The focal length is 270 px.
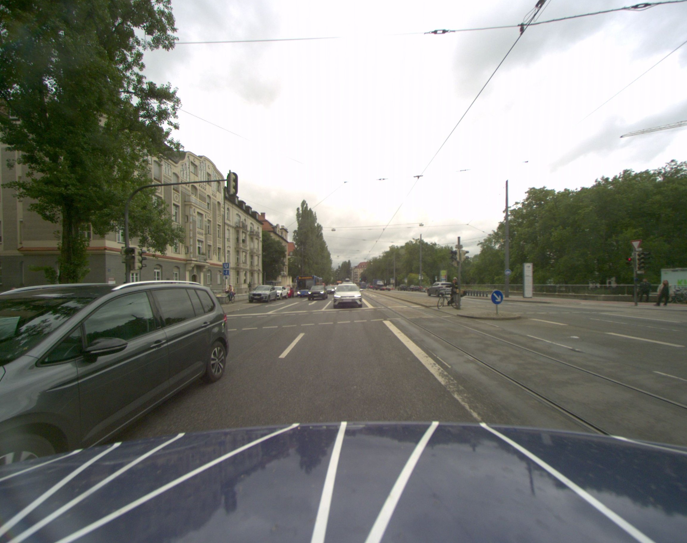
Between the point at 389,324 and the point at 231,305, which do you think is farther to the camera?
the point at 231,305

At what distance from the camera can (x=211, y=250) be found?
41605 millimetres

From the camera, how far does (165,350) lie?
10.5 ft

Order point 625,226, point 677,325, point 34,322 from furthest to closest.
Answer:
point 625,226 > point 677,325 > point 34,322

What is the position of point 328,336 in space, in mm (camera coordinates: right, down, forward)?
(-499, 2057, 8462)

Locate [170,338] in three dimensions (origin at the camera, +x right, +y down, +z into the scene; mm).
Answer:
(-2182, 846, 3376)

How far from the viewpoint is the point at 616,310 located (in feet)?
50.9

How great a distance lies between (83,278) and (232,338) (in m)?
10.1

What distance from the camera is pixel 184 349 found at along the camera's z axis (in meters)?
3.47

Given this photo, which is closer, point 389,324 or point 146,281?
point 389,324

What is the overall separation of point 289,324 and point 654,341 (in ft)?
36.9

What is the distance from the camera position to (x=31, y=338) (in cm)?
312

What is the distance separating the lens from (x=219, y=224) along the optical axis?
4427cm

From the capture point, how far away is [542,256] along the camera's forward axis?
61.4 meters

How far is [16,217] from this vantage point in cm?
2453

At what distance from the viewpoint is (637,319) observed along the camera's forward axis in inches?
456

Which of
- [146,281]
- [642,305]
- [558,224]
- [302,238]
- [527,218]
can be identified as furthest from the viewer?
[302,238]

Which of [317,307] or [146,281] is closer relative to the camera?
[317,307]

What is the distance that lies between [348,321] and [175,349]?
829cm

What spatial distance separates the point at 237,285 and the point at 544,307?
46336mm

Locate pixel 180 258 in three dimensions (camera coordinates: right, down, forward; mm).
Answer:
(-20002, -1519, 33341)

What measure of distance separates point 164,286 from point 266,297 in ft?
45.3

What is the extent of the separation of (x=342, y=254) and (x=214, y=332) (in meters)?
71.8
